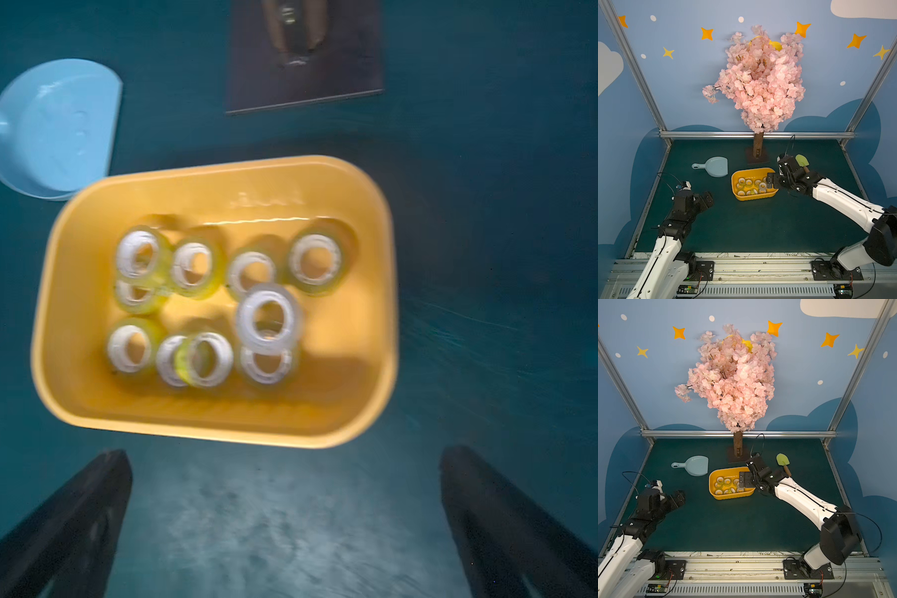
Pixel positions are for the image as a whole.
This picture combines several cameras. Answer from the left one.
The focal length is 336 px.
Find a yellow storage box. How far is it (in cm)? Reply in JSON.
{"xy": [48, 331], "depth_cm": 24.5}
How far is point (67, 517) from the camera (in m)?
0.070
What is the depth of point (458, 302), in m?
0.242
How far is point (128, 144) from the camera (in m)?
0.342
